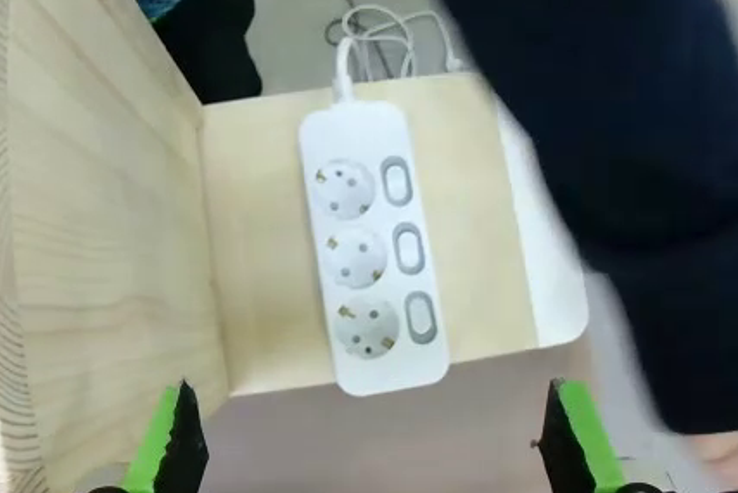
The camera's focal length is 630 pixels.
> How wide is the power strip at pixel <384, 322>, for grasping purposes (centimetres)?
6.8
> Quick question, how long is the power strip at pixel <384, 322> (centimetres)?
18.0
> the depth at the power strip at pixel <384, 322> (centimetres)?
36.9
